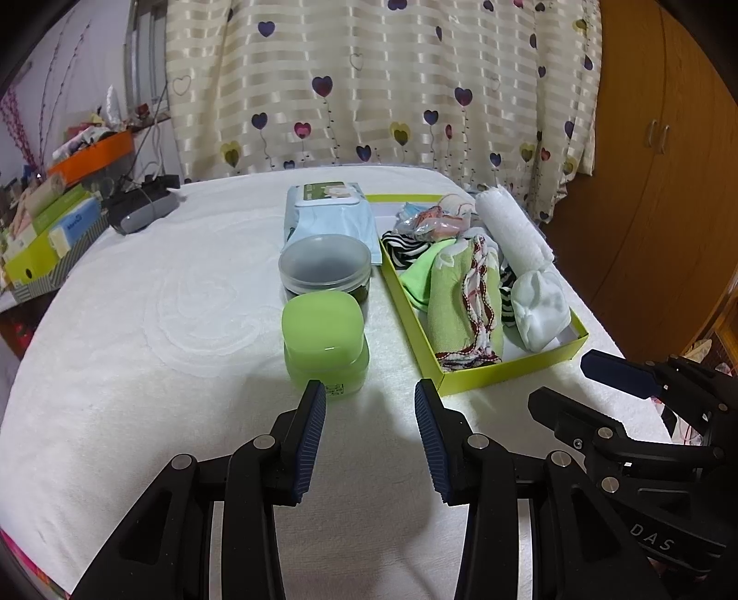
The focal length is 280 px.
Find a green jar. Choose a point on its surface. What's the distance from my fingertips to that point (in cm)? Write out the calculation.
Where the fingertips would meet: at (367, 387), depth ~ 13.1 cm
Green jar: at (326, 346), depth ~ 14.9 cm
Ahead = object depth - fingertip depth = 14.9 - 13.1 = 1.8 cm
Right of the fingertips ~ -2.2 cm
Down from the fingertips ~ -1.7 cm
Straight-line distance = sqrt(ahead**2 + right**2 + down**2) = sqrt(1.8**2 + (-2.2)**2 + (-1.7)**2) = 3.3 cm
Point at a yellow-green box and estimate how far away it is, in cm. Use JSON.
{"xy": [465, 380], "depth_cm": 17.7}
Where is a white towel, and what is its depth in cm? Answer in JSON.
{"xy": [524, 246], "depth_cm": 22.0}
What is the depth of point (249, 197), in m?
0.43
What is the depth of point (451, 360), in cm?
17.8
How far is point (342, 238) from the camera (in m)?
0.22
